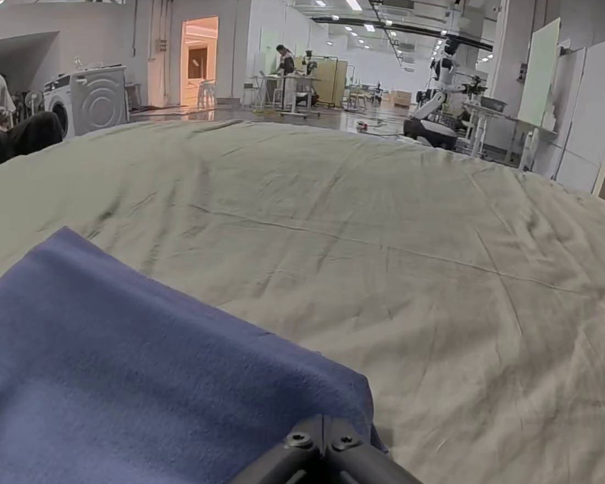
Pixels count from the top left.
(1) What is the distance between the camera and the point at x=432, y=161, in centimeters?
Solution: 68.7
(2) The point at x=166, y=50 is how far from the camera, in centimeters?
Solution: 620.2
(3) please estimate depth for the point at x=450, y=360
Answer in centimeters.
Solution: 17.1
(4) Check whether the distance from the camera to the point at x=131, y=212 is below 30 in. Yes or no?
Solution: Yes
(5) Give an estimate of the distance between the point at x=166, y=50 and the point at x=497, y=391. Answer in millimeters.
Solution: 8393
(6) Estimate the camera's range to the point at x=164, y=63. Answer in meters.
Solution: 6.311
